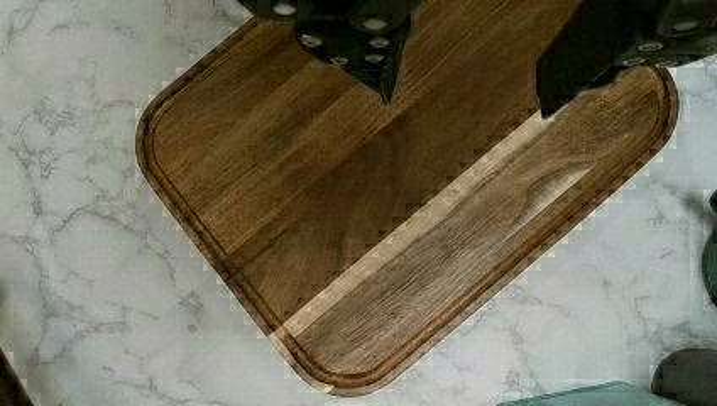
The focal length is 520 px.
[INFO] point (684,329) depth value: 42 cm
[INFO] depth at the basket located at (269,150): Not in the image
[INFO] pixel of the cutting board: (398,220)
